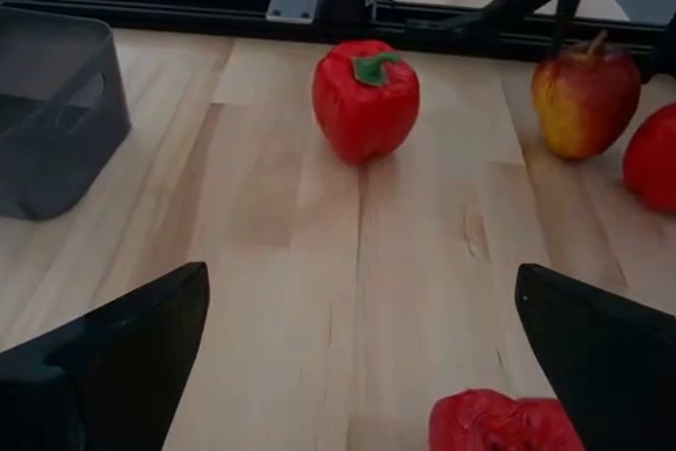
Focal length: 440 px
Does the red bell pepper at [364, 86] have a width below 4.3 centimeters? True or false? False.
The red bell pepper is the target. Which way does the apple have to move in the image to reach it, right or left? Left.
